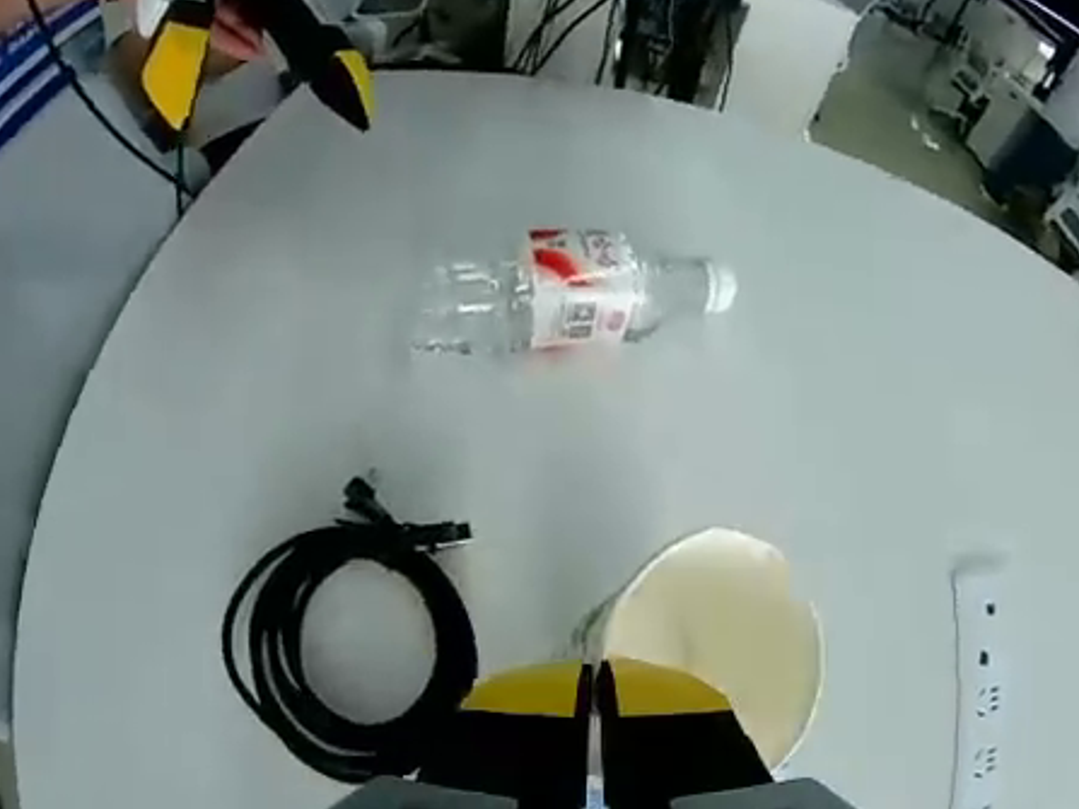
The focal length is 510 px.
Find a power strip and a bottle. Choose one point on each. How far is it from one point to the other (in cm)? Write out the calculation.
Power strip: pixel (983, 621), depth ≈ 23.2 cm
Bottle: pixel (575, 288), depth ≈ 23.0 cm
Gap in the image plane ≈ 31.9 cm
Depth gap = 23.2 - 23.0 = 0.2 cm
Total distance = sqrt(gap in the image plane^2 + depth gap^2) = sqrt(31.9^2 + 0.2^2) = 31.9 cm
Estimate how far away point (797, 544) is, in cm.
24.1
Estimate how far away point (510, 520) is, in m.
0.23
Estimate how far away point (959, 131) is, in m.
2.72
